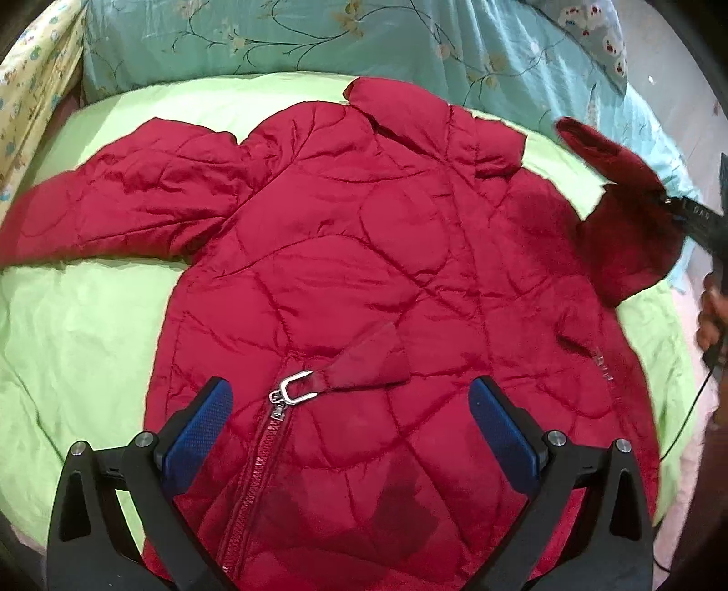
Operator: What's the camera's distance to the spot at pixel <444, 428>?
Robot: 17.5 cm
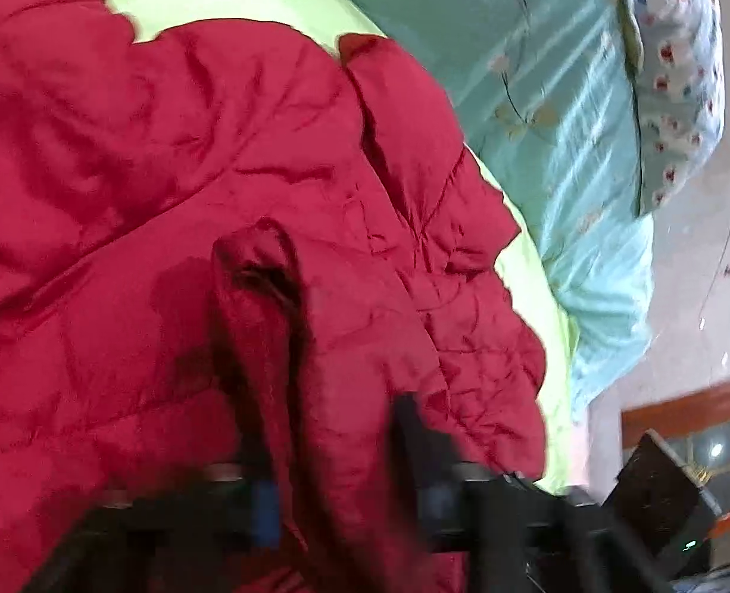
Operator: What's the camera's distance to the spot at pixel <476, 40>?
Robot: 31.0 cm
